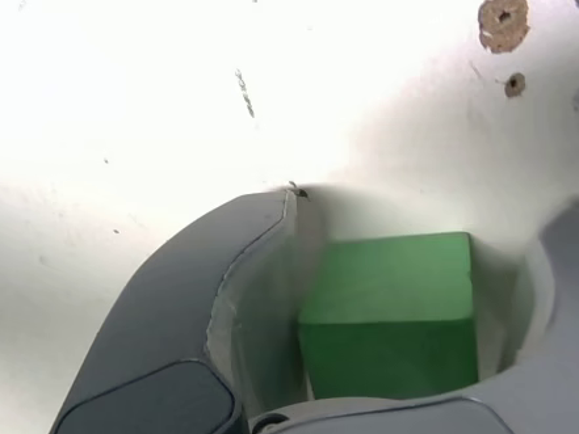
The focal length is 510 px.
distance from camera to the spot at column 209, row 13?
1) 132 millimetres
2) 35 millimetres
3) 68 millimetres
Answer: 1)
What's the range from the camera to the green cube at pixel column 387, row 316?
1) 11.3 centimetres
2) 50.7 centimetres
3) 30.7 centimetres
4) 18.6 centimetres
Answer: 1)
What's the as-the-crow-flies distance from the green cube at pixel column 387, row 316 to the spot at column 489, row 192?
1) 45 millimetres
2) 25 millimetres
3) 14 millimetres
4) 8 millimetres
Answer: 1)
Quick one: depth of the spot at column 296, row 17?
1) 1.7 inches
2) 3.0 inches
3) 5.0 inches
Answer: 3)
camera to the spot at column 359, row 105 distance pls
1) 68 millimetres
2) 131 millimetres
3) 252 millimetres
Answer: 2)
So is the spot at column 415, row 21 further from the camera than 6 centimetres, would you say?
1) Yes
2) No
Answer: 1)
